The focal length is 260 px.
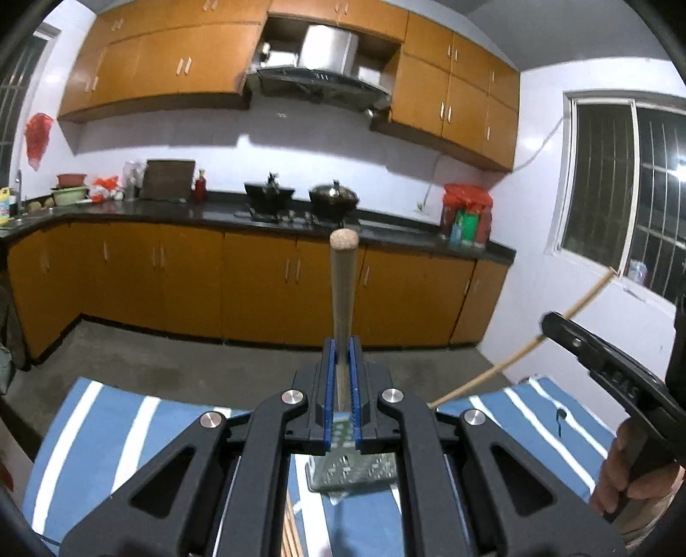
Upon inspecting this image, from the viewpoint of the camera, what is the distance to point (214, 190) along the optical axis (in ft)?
5.325

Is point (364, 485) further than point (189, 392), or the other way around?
point (189, 392)

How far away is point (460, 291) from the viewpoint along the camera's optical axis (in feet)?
5.495

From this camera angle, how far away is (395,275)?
1.522 m

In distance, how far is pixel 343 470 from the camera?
0.246 meters

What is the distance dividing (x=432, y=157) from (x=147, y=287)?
220.1 cm

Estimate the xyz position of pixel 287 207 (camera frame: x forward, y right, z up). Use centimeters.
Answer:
(169.8, -36.0, 47.3)

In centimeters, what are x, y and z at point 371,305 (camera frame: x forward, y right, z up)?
(156.0, 17.2, -16.3)

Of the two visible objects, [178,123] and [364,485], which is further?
[178,123]

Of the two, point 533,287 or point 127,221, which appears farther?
point 533,287

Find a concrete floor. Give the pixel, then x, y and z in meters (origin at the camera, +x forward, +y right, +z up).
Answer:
[172, 356], at (1.233, -0.966, -0.445)

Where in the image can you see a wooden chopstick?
[342, 291]

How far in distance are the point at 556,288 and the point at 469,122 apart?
4.192 feet

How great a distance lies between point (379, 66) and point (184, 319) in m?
2.214

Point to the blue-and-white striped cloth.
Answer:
(107, 424)

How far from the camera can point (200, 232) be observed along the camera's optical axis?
118.9 cm

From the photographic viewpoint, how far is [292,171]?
1.708 m

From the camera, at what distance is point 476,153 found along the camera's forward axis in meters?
1.575

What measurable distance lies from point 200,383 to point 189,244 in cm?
71.4

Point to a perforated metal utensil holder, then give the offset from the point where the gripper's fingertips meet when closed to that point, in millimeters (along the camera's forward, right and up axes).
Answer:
[352,471], offset (121, 12, -195)

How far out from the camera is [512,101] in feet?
4.773
